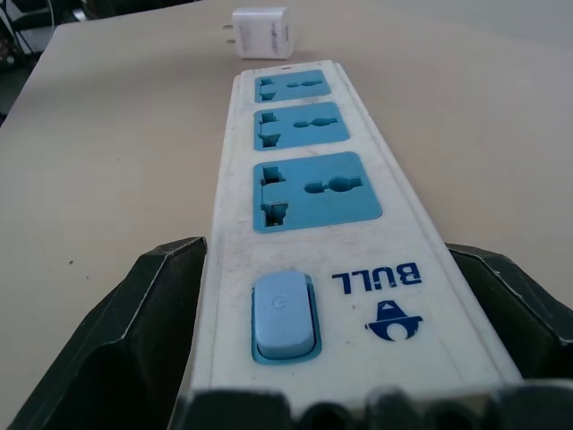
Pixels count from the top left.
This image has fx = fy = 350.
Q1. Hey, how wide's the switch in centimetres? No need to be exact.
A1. Roughly 1cm

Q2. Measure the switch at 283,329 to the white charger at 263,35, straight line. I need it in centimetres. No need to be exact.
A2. Roughly 26cm

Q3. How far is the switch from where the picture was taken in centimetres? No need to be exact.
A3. Roughly 7cm

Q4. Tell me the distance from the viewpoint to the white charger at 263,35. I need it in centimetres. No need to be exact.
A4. Roughly 27cm

